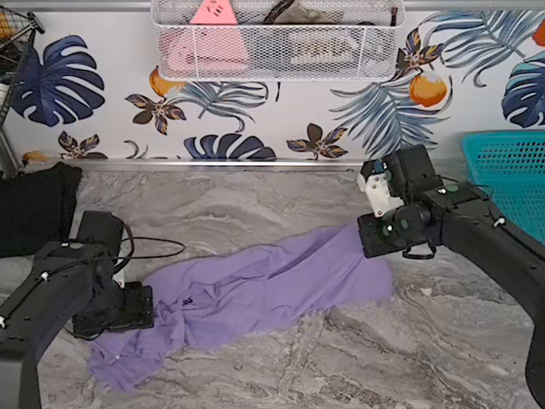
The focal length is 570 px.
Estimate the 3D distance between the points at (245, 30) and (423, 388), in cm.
65.7
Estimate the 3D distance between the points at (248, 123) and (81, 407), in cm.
64.0
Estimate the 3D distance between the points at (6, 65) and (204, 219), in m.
0.452
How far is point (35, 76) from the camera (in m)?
1.106
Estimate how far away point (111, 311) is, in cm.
79.4
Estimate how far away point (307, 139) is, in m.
1.236
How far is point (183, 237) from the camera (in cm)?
112.4
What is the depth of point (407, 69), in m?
1.096
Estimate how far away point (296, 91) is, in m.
1.139
